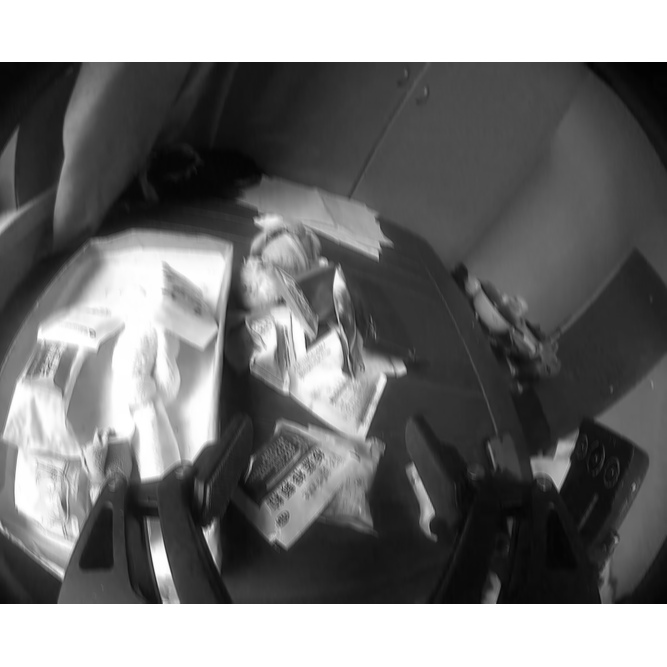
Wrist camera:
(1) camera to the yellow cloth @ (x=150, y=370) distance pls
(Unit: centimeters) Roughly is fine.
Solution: 14
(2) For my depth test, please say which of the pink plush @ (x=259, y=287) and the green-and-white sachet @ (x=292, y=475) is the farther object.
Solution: pink plush
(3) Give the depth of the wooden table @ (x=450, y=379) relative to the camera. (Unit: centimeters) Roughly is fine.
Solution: 32
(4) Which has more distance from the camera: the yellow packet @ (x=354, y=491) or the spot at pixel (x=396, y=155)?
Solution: spot at pixel (x=396, y=155)
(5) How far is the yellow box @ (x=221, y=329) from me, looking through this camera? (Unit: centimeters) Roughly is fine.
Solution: 16
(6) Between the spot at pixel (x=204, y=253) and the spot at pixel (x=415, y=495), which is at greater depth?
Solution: spot at pixel (x=204, y=253)
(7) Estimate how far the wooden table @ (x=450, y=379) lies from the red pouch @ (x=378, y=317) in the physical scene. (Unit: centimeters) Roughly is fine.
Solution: 14
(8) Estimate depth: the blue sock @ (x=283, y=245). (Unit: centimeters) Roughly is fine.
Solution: 25
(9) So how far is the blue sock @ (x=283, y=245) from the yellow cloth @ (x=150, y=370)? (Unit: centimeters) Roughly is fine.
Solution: 18
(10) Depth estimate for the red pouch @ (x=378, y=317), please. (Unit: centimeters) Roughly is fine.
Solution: 27
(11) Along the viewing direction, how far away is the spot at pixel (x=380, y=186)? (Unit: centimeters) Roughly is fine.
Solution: 57
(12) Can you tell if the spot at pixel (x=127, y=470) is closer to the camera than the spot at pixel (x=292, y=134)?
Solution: Yes.
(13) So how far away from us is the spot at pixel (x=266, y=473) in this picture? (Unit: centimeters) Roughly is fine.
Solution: 14
